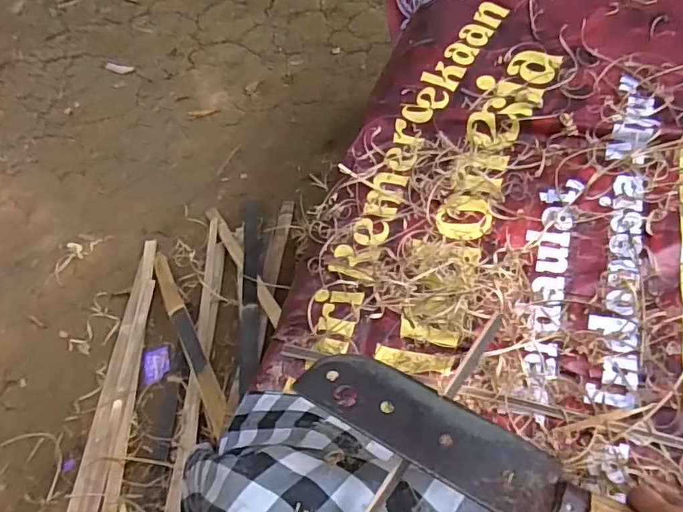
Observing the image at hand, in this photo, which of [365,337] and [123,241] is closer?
[365,337]

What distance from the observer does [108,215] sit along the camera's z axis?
149.3 cm

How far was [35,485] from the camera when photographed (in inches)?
44.35

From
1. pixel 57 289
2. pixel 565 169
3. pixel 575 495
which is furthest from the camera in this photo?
pixel 57 289

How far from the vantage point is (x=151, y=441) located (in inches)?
44.56

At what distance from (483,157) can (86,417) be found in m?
1.02

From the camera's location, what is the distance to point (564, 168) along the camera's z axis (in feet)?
2.51

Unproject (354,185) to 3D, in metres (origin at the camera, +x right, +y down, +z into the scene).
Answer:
(0.022, -0.112, 0.840)

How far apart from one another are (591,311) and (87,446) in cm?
103.6

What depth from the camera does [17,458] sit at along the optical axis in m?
1.18

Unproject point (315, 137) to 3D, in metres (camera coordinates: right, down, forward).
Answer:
(-0.074, -0.345, 1.544)

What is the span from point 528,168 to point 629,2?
0.46m

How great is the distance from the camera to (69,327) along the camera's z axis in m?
1.32

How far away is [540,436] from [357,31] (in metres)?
1.52

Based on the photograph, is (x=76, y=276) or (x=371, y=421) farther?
(x=76, y=276)

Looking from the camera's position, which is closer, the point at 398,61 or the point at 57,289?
the point at 398,61

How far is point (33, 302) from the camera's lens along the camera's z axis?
1.37m

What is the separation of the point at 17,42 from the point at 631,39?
6.661 feet

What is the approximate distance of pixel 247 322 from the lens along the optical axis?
3.573ft

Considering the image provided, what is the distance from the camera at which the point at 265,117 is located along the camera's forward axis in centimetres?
161.5

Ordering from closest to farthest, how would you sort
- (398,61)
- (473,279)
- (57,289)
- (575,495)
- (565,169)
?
(575,495) → (473,279) → (565,169) → (398,61) → (57,289)

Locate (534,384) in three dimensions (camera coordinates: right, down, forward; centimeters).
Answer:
(23.4, 15.6, 62.2)

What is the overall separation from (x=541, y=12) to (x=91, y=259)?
1207 millimetres
